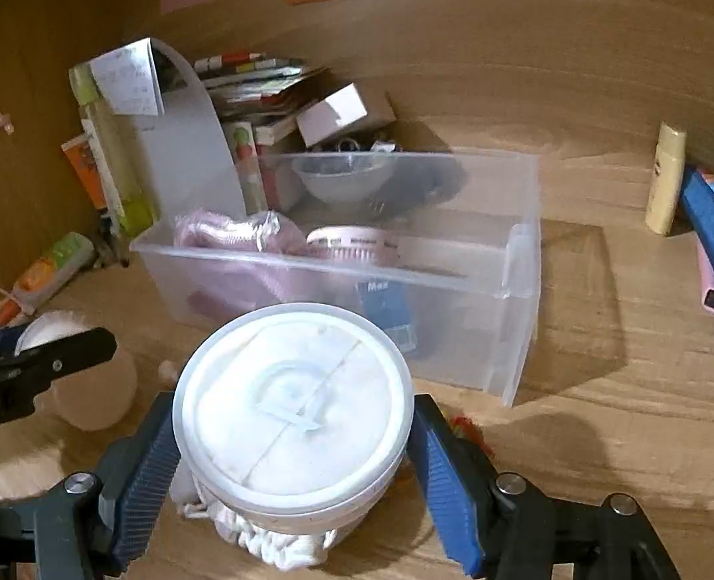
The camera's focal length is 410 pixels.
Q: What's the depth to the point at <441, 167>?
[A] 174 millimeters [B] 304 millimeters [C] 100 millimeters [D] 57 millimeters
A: [B]
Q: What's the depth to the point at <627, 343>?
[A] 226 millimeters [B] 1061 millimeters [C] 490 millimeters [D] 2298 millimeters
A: [A]
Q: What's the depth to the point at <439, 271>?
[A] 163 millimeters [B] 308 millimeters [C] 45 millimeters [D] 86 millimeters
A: [B]
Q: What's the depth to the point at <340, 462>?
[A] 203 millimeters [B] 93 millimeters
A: [B]
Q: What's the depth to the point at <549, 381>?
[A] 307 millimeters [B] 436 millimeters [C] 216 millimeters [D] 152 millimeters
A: [C]
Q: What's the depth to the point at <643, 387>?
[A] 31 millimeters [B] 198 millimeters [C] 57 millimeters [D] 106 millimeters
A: [B]
